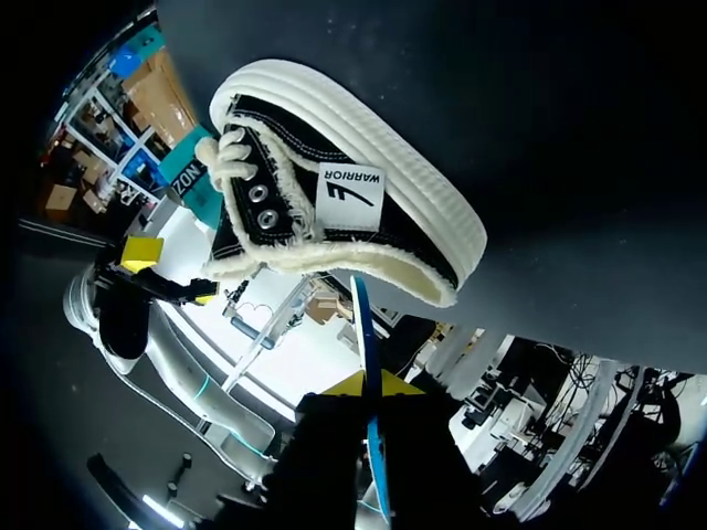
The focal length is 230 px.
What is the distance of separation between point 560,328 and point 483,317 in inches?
4.10

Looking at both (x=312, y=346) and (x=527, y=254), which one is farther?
(x=312, y=346)

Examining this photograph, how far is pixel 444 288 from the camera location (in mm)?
137

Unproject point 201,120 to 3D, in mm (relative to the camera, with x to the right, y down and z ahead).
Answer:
(-365, -352, 314)

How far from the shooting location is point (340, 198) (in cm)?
11.3

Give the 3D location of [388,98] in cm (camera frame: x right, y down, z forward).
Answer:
(1.1, -9.8, 9.6)

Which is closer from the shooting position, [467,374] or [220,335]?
[467,374]

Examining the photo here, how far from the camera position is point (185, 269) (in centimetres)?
250.5

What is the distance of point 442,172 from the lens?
0.399 feet

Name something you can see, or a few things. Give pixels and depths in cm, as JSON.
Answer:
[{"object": "small white label", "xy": [349, 195], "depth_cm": 11.3}]

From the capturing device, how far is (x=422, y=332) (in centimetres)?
197.9

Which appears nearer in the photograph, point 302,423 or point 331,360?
point 302,423

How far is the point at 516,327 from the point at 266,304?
3113mm

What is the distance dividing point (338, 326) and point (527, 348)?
2526 millimetres

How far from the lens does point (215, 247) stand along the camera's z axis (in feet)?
0.368

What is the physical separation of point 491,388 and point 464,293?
12.574 ft

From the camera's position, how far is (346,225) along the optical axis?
117 mm

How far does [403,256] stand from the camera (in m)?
0.122
